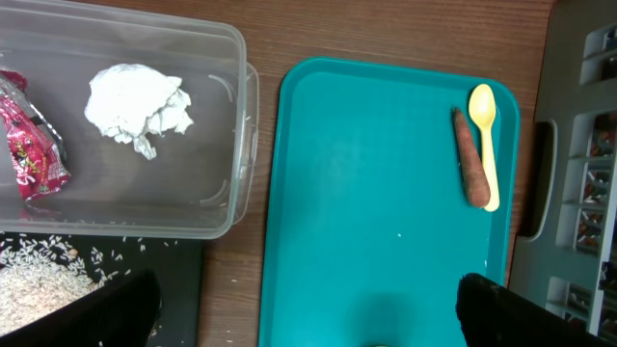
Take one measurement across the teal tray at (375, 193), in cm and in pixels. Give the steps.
Physical span ≈ 30.5 cm
Edge pixels: (269, 199), (510, 223)
Span in pixels = √((510 − 269)² + (223 − 199)²) = 242 px
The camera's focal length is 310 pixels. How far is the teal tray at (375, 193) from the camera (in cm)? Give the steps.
Distance = focal length × physical span ÷ span in pixels = 310 × 30.5 ÷ 242 = 39.1 cm
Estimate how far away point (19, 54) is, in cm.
33.6
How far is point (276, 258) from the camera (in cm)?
37.2
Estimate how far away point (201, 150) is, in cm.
36.3
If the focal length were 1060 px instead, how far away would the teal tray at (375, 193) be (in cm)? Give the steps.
Distance = focal length × physical span ÷ span in pixels = 1060 × 30.5 ÷ 242 = 133.6 cm
